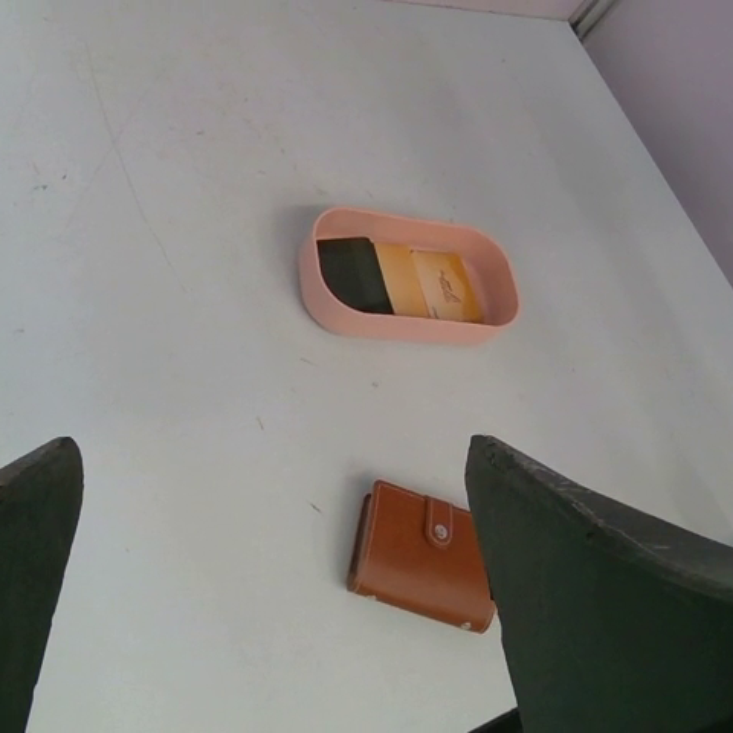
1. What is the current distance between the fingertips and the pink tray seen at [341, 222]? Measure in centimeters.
approx 42.5 cm
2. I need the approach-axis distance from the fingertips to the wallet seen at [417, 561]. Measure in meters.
0.100 m.
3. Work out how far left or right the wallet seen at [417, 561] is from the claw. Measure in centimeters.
9.5 cm to the right, more or less.
